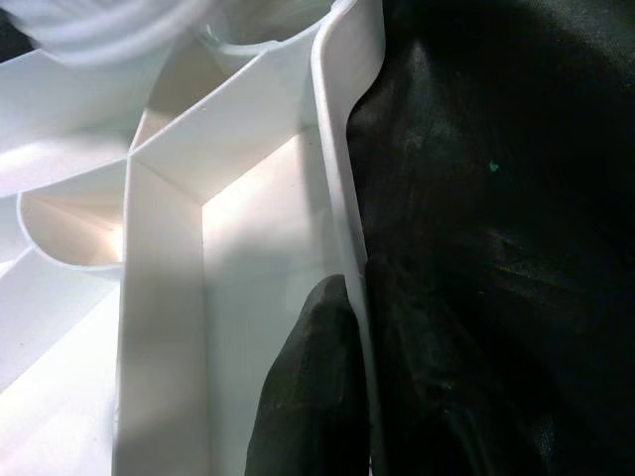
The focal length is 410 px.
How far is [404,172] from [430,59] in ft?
0.125

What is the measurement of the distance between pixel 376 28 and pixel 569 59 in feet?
0.176

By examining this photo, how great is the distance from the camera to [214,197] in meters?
0.152

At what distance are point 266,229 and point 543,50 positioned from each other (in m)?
0.096

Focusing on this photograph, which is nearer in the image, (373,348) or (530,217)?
(373,348)

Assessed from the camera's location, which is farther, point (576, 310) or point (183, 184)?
point (183, 184)

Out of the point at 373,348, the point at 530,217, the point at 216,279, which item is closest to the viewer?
the point at 373,348

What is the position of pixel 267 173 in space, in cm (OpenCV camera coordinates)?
(-1.9, -2.3, 14.3)

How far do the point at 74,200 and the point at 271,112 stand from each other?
84 millimetres

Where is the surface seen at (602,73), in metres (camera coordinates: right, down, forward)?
(0.070, -0.041, 0.099)

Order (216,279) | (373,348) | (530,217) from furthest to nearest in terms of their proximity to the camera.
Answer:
(216,279) > (530,217) > (373,348)

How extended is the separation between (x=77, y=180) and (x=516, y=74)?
14.8 centimetres

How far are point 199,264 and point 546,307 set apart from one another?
0.351 feet

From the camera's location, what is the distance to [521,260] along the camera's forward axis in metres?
0.094

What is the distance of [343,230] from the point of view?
3.44 inches

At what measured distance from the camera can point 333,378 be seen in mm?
62

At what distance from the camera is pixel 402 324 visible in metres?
0.067

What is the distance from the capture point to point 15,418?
148 mm

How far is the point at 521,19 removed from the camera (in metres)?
0.114

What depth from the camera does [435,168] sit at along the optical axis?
0.368 feet

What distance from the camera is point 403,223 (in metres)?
0.109

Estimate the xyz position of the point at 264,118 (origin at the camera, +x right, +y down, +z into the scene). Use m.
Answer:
(-0.019, -0.039, 0.131)

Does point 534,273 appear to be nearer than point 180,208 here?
Yes
